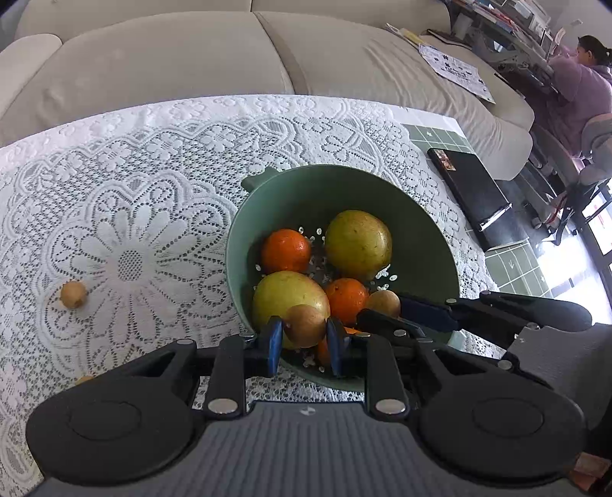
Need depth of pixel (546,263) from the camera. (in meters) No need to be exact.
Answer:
The depth is 1.15 m.
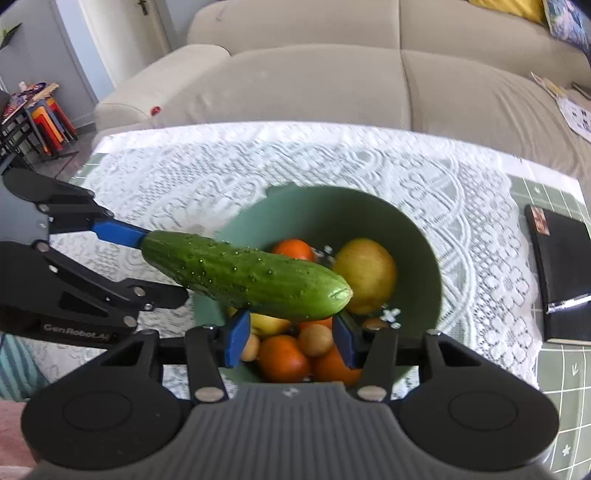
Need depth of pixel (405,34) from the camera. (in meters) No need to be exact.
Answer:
The depth is 0.75 m.
